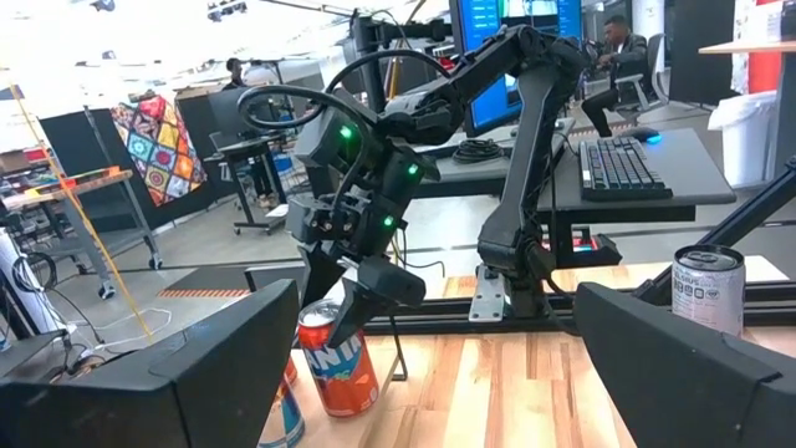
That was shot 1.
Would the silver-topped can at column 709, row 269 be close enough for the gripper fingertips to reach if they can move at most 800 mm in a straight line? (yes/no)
Yes.
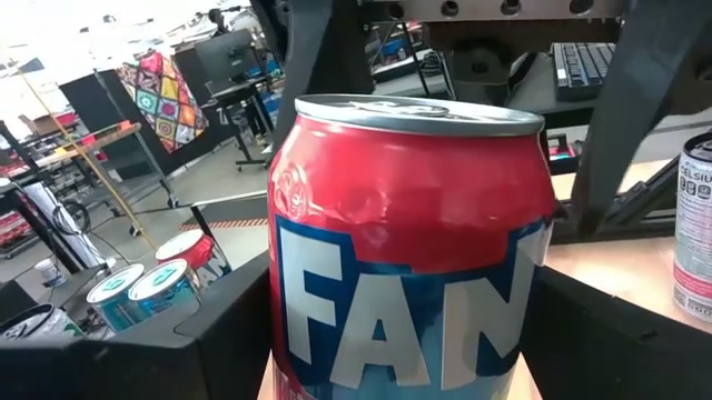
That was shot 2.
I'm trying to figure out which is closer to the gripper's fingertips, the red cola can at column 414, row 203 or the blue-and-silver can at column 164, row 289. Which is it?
red cola can
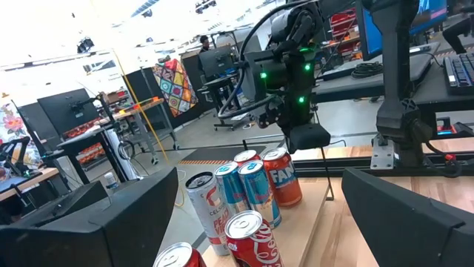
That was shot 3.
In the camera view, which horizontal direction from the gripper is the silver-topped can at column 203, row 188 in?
left
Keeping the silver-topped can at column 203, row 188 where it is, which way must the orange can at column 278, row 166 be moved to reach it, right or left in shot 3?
left
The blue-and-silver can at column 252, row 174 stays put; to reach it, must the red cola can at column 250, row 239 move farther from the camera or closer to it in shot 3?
farther
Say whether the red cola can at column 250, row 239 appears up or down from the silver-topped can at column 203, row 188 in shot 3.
down
